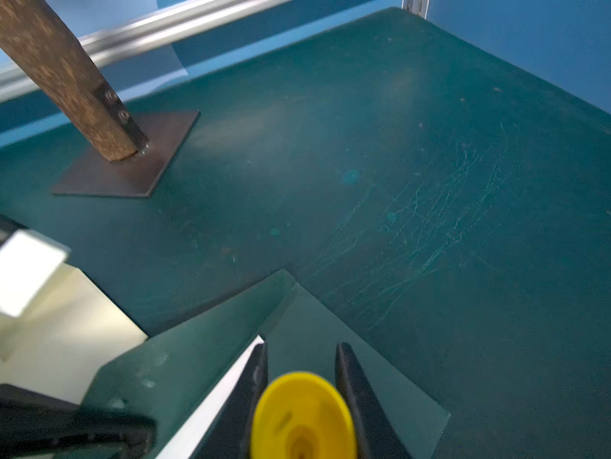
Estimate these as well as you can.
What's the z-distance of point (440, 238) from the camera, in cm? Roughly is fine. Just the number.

21

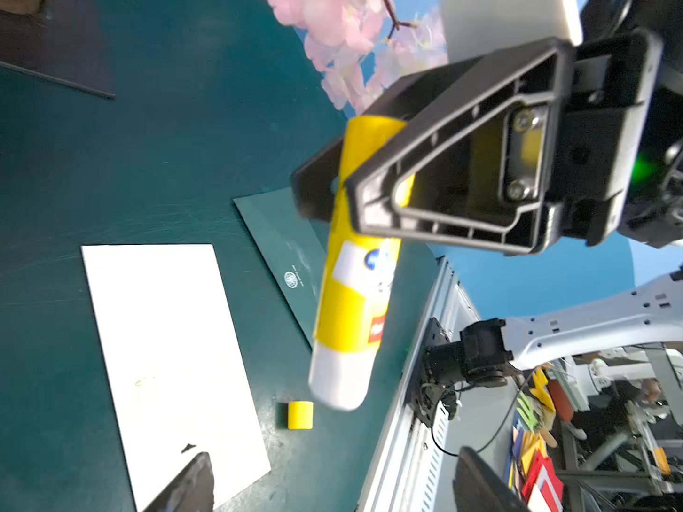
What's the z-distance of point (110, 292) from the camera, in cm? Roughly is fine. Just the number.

25

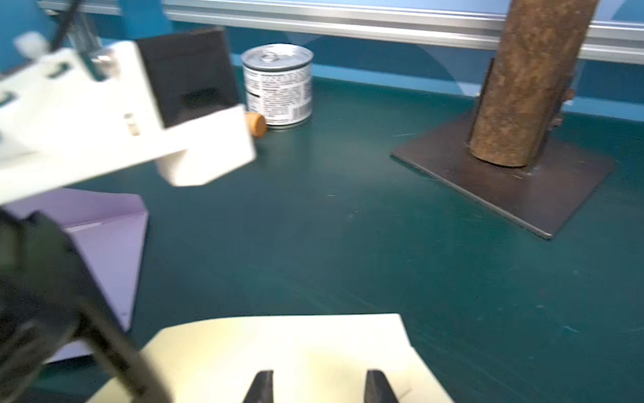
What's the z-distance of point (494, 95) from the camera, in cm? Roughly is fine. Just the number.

31

